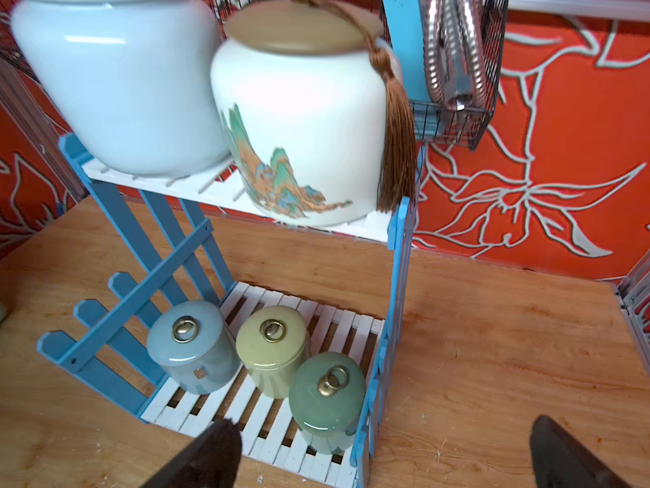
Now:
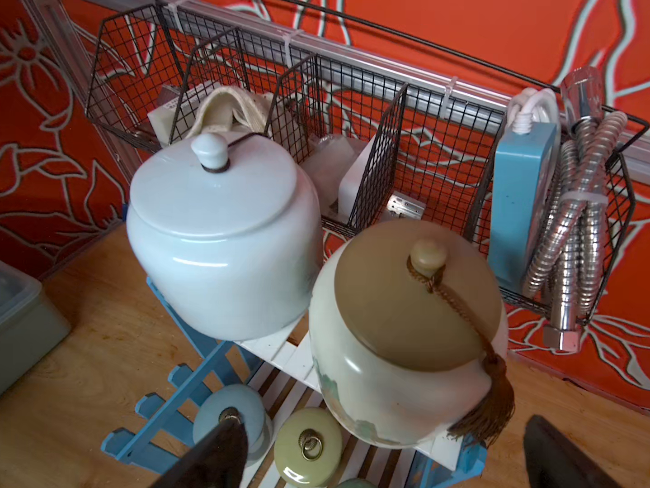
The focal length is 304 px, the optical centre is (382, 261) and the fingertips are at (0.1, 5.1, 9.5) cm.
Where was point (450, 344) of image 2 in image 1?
[338, 39]
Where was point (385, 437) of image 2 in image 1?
[303, 182]
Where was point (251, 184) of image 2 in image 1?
out of view
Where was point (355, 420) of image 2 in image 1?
[269, 163]
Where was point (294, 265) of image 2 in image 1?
[196, 63]
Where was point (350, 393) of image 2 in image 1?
[256, 117]
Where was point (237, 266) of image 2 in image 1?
[134, 47]
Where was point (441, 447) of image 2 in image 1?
[374, 222]
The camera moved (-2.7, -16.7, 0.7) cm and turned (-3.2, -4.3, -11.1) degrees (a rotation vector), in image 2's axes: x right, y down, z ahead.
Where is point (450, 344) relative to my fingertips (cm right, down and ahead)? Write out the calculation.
Same point in image 1: (338, 39)
Lens distortion: small
With the camera's turn undone = (338, 39) rotated by (3.2, 4.3, 11.1) degrees = (406, 10)
Shift in y = 10 - 344 = -334 px
Pixels from centre = 10 - 261 = -251 px
Depth = (focal length * move down - pixels from centre * move ahead) / shift = (304 * (-16.7) - (-251) * 0.7) / (-334) = (-5076.8 - (-175.7)) / (-334) = -4901.1 / (-334) = 14.7 cm
Right of the camera: about 3.3 cm
Down from the camera: about 3.8 cm
Offset = (right, down, depth) - fingertips = (3.3, 3.8, 14.7) - (0.1, 5.1, 9.5) = (3.2, -1.3, 5.2) cm
Between the fingers? no
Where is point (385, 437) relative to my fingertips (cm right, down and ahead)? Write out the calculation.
Same point in image 1: (303, 182)
Lens distortion: small
With the camera's turn undone = (303, 182) rotated by (3.2, 4.3, 11.1) degrees = (344, 153)
Shift in y = 153 - 437 = -284 px
Pixels from centre = 153 - 261 = -108 px
Depth = (focal length * move down - pixels from centre * move ahead) / shift = (304 * (-16.7) - (-108) * 0.7) / (-284) = (-5076.8 - (-75.6)) / (-284) = -5001.2 / (-284) = 17.6 cm
Right of the camera: about 0.2 cm
Down from the camera: about 9.5 cm
Offset = (right, down, depth) - fingertips = (0.2, 9.5, 17.6) - (0.1, 5.1, 9.5) = (0.1, 4.4, 8.1) cm
Between the fingers? no
